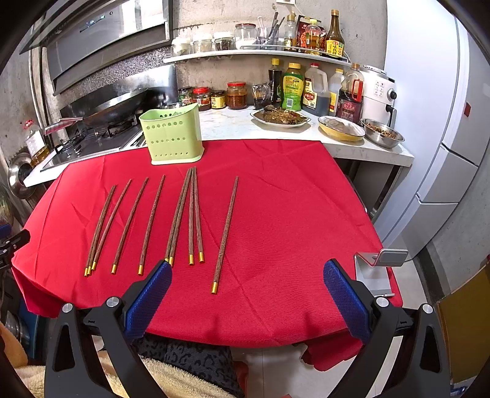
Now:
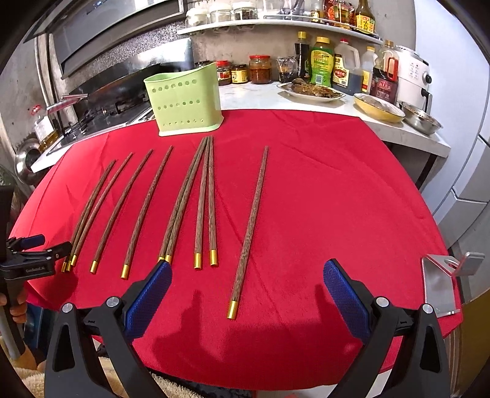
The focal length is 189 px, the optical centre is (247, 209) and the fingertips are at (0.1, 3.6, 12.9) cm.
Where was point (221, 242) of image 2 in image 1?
[205, 247]
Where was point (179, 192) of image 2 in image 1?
[174, 214]
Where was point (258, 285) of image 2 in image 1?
[230, 273]
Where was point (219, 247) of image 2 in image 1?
[204, 250]
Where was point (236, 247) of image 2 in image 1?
[216, 250]
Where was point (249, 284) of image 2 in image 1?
[225, 273]
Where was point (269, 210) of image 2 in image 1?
[238, 226]
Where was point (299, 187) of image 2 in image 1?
[260, 208]
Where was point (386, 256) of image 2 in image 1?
[323, 255]
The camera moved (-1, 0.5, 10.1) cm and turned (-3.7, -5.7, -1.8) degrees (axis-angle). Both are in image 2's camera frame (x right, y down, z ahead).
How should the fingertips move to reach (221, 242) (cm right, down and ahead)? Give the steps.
In image 1: (205, 247)
Lens distortion: small
Corrected for the turn = (205, 247) rotated by (3.7, 5.7, 1.8) degrees = (224, 233)
Disparity in y = 233 − 242 = -9 px, too small to triangulate
Depth by eye ≈ 18.7 cm
Right of the camera = (x − centre x) × depth ÷ focal length = (221 − 247) × 18.7 ÷ 189 = -2.6 cm
Down from the camera = (y − centre y) × depth ÷ focal length = (242 − 209) × 18.7 ÷ 189 = 3.3 cm
From the fingertips = (right, down, depth) − fingertips = (-2.6, 3.3, 18.7) − (0.1, 3.6, 12.9) = (-2.7, -0.3, 5.8) cm
Between the fingers? no
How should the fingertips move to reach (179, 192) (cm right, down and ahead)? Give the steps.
In image 1: (174, 214)
Lens distortion: too large to triangulate
Depth by eye ≈ 23.2 cm
Right of the camera ≈ -8.7 cm
Down from the camera ≈ -2.1 cm
From the fingertips = (right, down, depth) − fingertips = (-8.7, -2.1, 23.2) − (0.1, 3.6, 12.9) = (-8.8, -5.7, 10.3) cm
Between the fingers? no
